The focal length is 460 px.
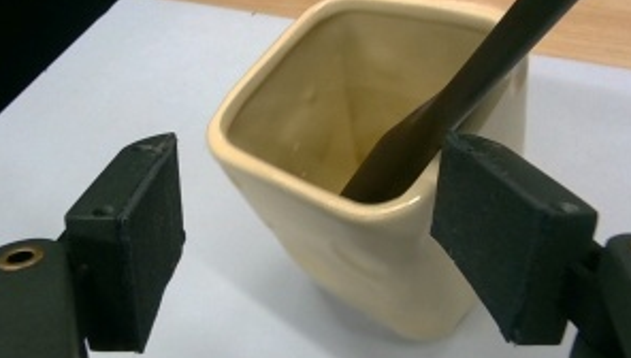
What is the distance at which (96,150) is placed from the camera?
0.347m

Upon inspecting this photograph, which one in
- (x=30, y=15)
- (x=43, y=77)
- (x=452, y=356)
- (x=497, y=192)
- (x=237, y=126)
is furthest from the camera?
(x=30, y=15)

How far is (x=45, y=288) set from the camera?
6.3 cm

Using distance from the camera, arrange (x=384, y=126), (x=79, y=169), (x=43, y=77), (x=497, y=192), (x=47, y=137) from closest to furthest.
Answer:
(x=497, y=192)
(x=384, y=126)
(x=79, y=169)
(x=47, y=137)
(x=43, y=77)

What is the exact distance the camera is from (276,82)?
170 mm

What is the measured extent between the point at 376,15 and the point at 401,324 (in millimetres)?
118

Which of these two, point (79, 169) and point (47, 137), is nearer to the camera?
point (79, 169)

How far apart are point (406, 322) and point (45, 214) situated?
272 millimetres

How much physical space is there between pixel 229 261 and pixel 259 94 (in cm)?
11.8

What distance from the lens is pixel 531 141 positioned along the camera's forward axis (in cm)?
24.1

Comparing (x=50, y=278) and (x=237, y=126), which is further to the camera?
(x=237, y=126)

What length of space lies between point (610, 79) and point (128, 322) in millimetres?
262

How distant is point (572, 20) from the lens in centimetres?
30.5

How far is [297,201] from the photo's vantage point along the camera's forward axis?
13.2cm

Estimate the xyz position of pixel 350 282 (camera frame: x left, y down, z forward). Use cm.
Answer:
(-1.3, 3.9, 17.6)

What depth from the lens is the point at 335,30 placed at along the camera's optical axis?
18.0 cm

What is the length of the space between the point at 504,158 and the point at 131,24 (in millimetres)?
444

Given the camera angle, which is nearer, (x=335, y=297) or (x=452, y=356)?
(x=452, y=356)

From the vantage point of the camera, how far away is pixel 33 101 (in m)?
0.423

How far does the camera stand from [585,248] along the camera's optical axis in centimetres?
7.8

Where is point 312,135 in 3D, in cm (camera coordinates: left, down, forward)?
(0.2, -1.9, 20.1)

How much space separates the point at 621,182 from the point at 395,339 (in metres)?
0.122

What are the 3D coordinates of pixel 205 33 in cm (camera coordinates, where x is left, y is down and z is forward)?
(9.6, -12.7, 39.5)
